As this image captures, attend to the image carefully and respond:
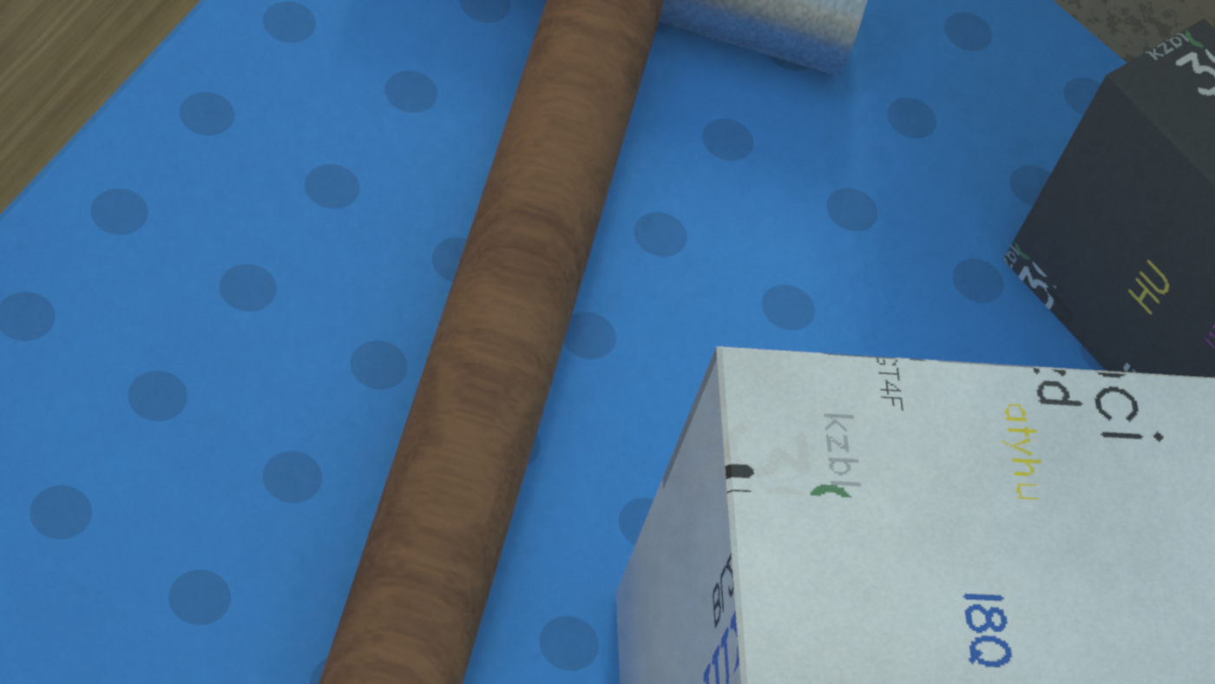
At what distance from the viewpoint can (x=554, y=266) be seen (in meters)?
0.491

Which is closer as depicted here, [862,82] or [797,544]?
[797,544]

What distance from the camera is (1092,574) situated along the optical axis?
0.393m

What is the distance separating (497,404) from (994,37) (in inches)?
6.92

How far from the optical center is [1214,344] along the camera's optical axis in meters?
0.498

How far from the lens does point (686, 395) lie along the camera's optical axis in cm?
50.8

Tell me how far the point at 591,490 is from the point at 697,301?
0.174ft

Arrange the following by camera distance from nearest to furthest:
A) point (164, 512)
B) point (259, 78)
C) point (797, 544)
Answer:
point (797, 544)
point (164, 512)
point (259, 78)

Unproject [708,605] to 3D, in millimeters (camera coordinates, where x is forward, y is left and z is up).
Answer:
(398, -16, -43)

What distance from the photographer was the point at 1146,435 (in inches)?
16.12

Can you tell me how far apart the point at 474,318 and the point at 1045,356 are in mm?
130

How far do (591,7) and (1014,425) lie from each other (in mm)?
163

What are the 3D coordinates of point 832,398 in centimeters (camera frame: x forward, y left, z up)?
(40.2, -3.7, -0.9)

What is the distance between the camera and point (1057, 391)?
411mm

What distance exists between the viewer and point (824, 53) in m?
0.546

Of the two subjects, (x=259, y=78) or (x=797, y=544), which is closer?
(x=797, y=544)

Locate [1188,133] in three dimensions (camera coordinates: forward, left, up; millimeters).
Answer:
(481, -114, 41)

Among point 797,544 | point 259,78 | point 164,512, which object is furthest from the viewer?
point 259,78

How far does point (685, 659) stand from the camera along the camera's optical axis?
0.413 metres

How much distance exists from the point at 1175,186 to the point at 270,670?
7.85 inches

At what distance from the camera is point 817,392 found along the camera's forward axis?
0.402m
